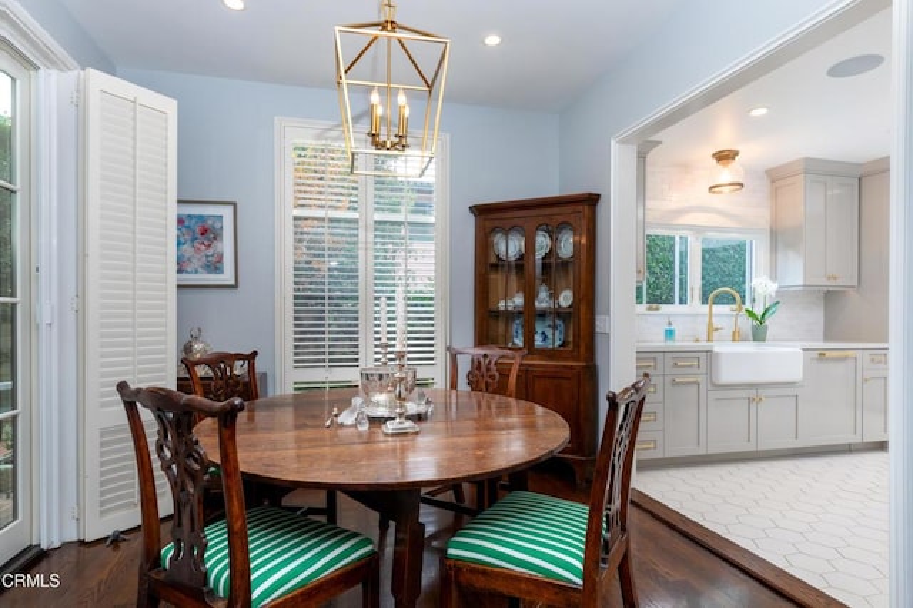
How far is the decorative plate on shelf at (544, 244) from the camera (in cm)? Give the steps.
Opposite edges: (541, 229), (541, 259)
Physical size ≈ 21.5 cm
Apparent size = 259 - 229 = 30 px
Focal length ≈ 470 px
Distance = focal length × physical size / apparent size = 470 × 21.5 / 30 = 336.8 cm
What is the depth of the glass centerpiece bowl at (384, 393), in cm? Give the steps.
Opposite edges: (359, 385), (415, 385)
Physical size ≈ 21.8 cm
Apparent size = 415 - 359 = 56 px
Distance = focal length × physical size / apparent size = 470 × 21.8 / 56 = 183.0 cm
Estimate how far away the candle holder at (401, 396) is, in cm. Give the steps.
Opposite edges: (397, 348), (412, 434)
Physical size ≈ 32.6 cm
Apparent size = √((412 - 397)² + (434 - 348)²) = 87 px
Distance = focal length × physical size / apparent size = 470 × 32.6 / 87 = 176.1 cm
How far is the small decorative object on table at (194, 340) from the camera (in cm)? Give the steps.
Opposite edges: (196, 326), (196, 358)
Physical size ≈ 20.3 cm
Apparent size = 358 - 326 = 32 px
Distance = focal length × physical size / apparent size = 470 × 20.3 / 32 = 298.2 cm
